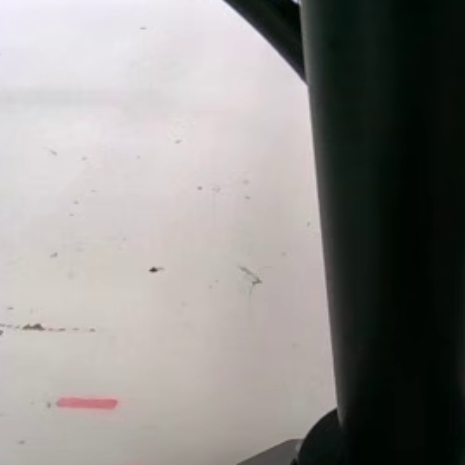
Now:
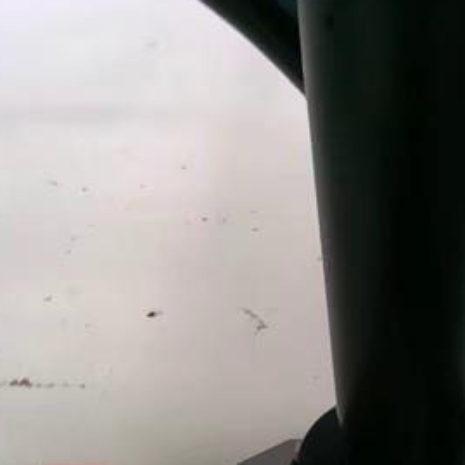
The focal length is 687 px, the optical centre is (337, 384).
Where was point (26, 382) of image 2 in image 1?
[39, 327]
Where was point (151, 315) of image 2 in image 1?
[153, 270]
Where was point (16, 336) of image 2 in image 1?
[26, 287]
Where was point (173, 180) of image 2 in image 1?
[169, 153]
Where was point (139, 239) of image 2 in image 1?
[138, 204]
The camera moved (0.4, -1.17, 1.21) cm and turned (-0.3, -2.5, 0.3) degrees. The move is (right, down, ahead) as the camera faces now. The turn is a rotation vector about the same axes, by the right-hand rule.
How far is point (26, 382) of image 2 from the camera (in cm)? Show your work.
Same point in image 1: (39, 327)
Lens distortion: small
With the camera's turn undone = (39, 327) rotated by (0.3, 2.5, -0.3) degrees = (74, 326)
Parallax in y = 326 − 382 = -56 px
Pixels from centre = 326 − 384 = -58 px
Depth = (focal length × move down − pixels from centre × move ahead) / parallax = (687 × (-1.17) − (-58) × 1.21) / (-56) = (-803.79 − (-70.18)) / (-56) = -733.61 / (-56) = 13.1 cm
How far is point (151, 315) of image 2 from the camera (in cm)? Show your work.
Same point in image 1: (153, 270)
Lens distortion: small
With the camera's turn undone = (153, 270) rotated by (0.3, 2.5, -0.3) degrees = (184, 268)
Parallax in y = 268 − 315 = -47 px
Pixels from centre = 268 − 384 = -116 px
Depth = (focal length × move down − pixels from centre × move ahead) / parallax = (687 × (-1.17) − (-116) × 1.21) / (-47) = (-803.79 − (-140.36)) / (-47) = -663.43 / (-47) = 14.1 cm
